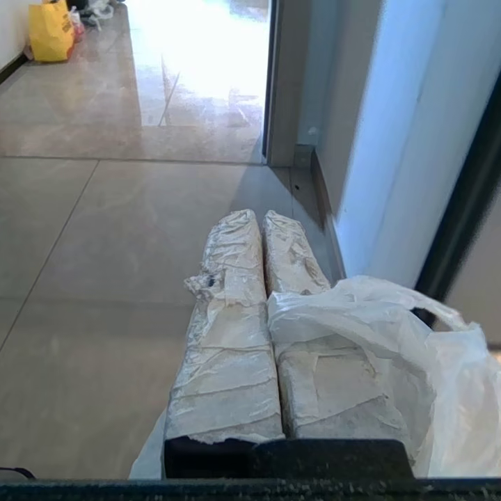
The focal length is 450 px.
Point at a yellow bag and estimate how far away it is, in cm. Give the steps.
Location: (43, 35)
Endpoints: (30, 34), (72, 29)
Size in pixels = sqrt((72 - 30)**2 + (34 - 29)**2) = 42 px
Real size ~ 20.7 cm
Distance = focal length * real size / size in pixels = 450 * 20.7 / 42 = 221.8 cm
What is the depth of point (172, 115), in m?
1.75
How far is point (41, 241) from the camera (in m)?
1.18
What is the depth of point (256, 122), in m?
1.71
